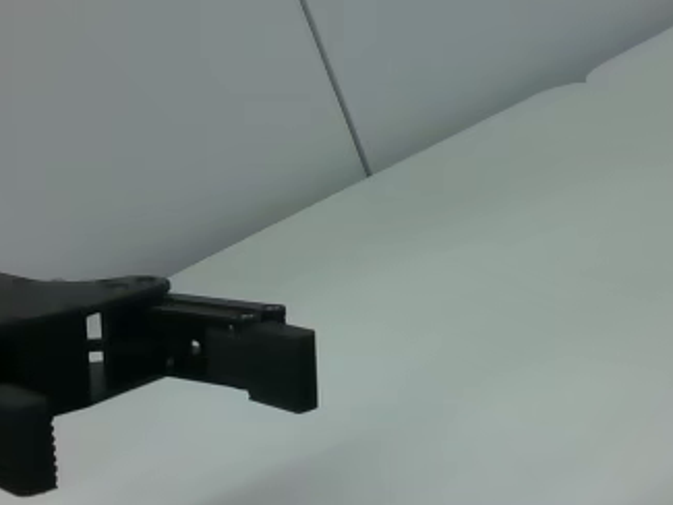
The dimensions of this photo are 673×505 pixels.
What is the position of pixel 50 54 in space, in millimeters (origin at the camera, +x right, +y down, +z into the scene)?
(-183, -127, 800)

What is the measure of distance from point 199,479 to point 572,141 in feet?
1.121

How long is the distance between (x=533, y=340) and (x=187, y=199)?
361 mm

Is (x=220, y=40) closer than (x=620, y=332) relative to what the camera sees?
No

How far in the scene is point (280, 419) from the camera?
58.0cm

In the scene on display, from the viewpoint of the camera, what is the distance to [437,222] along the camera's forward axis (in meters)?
0.735

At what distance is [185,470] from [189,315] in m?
0.248

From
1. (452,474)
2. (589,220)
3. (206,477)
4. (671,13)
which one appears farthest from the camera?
(671,13)

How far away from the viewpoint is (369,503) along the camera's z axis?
489 millimetres

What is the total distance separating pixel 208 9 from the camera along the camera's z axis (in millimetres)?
827

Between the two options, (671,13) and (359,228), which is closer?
(359,228)

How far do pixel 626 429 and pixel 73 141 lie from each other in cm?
47.0

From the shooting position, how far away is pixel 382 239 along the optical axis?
2.441 feet

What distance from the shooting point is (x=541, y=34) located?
916 mm

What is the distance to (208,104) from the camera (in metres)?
0.845

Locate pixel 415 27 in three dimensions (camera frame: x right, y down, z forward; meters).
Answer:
(0.055, -0.158, 0.881)

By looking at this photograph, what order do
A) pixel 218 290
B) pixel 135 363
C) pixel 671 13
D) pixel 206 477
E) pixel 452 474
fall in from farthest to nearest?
pixel 671 13 > pixel 218 290 > pixel 206 477 > pixel 452 474 > pixel 135 363

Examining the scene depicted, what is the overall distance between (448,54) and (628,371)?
434mm

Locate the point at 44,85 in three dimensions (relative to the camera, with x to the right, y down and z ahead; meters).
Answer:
(-0.188, -0.107, 0.805)

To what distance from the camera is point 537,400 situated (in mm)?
512

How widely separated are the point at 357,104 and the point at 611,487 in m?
0.486

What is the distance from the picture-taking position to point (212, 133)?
2.793ft

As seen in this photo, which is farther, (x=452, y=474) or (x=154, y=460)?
(x=154, y=460)
